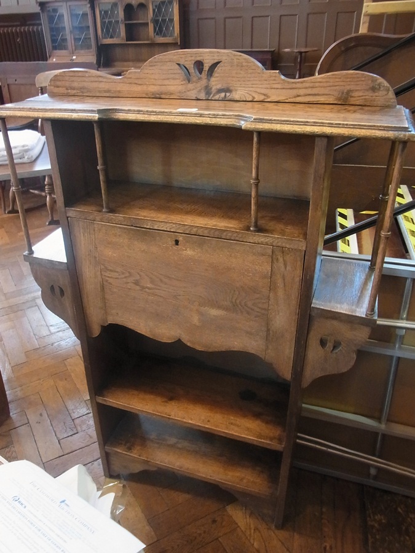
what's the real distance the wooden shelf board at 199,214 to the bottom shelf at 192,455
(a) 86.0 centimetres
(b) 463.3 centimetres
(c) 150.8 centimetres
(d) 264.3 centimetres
a
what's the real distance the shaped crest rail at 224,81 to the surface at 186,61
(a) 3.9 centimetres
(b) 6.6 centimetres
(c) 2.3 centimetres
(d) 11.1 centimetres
d
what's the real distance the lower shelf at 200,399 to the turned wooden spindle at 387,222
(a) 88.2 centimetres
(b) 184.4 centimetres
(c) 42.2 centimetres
a
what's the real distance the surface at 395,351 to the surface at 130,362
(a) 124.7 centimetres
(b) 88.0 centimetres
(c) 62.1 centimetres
b
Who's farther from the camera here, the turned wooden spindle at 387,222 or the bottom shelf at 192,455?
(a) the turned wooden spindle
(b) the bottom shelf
b
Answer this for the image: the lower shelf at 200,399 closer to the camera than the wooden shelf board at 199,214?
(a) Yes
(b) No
b
